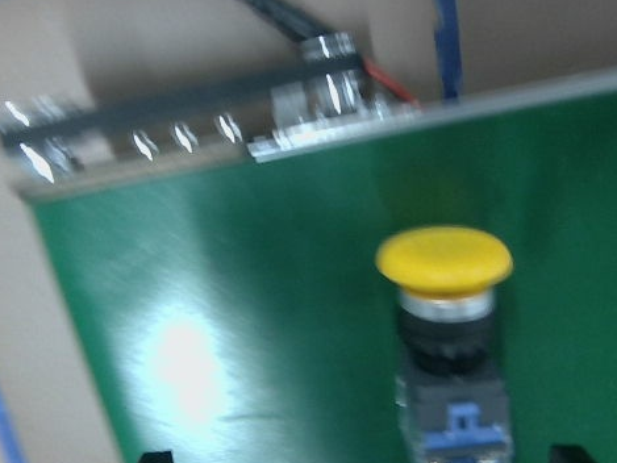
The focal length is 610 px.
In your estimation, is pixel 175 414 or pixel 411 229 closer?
pixel 411 229

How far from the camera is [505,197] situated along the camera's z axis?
0.683ft

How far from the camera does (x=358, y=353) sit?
225 mm

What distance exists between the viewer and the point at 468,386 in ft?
0.694

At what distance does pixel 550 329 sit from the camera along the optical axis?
0.718 feet

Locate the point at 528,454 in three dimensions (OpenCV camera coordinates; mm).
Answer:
(84, 86, 232)

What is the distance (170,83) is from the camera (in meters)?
0.268

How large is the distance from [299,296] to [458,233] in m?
0.060

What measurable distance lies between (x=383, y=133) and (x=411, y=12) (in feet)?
0.268

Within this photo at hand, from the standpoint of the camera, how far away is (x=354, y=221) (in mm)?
212

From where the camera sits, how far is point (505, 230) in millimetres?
211

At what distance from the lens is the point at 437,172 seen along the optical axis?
0.682 ft

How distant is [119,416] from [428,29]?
203 millimetres

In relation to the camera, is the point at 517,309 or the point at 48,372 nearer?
the point at 517,309

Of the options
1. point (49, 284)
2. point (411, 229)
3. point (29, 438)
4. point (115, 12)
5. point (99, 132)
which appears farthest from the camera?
point (29, 438)

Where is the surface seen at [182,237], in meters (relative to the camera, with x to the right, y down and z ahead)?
(-0.045, 0.002, 0.216)

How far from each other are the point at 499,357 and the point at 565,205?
0.194ft

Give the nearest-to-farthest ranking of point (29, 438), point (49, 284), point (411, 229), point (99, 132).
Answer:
point (411, 229), point (99, 132), point (49, 284), point (29, 438)

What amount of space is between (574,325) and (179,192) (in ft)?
0.488

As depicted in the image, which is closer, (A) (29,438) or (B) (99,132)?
(B) (99,132)

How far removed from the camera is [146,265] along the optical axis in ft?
0.717

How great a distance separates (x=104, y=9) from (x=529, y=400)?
0.234 m

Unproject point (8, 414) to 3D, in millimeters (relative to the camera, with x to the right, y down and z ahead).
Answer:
(-157, 96, 317)
